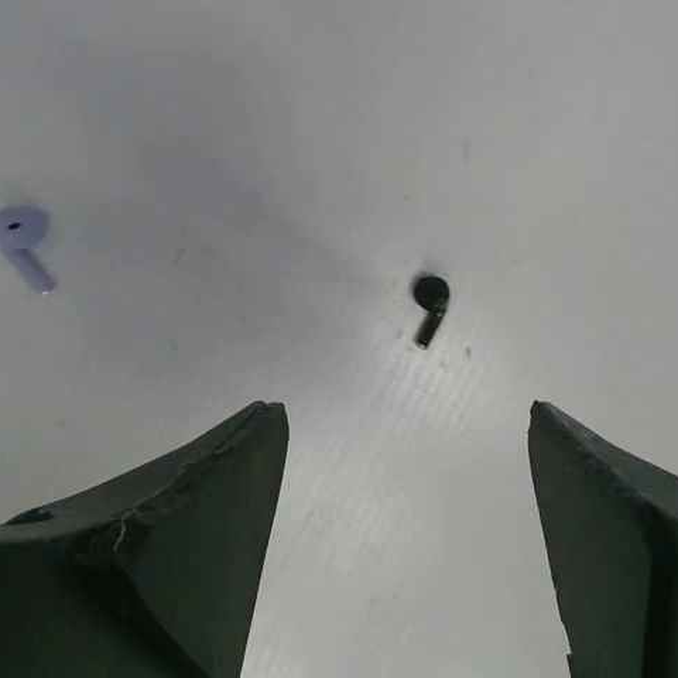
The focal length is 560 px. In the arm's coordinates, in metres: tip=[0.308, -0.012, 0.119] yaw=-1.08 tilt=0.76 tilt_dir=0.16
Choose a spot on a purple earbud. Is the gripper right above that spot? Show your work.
Purple earbud: at (19, 226)
Spot straight below the gripper: (339, 348)
Gap right in the image ≈ -0.120 m
Gap up in the image ≈ 0.052 m
Image right, in the arm's axes = (cos(yaw), sin(yaw)) = (cos(-1.08), sin(-1.08)) = (0.471, -0.882)
Image up, in the arm's axes = (-sin(yaw), cos(yaw)) = (0.882, 0.471)
Move = gap right × image right + gap up × image up = -0.120 × (0.471, -0.882) + 0.052 × (0.882, 0.471) = (-0.011, 0.130) m
Goal = tip + move = (0.308, -0.012) + (-0.011, 0.130) = (0.297, 0.118) m
Length of the move = √((-0.011)² + 0.130²) = 0.130 m
Lined up (within 0.02 m)? 0.130 ≥ 0.02, so no
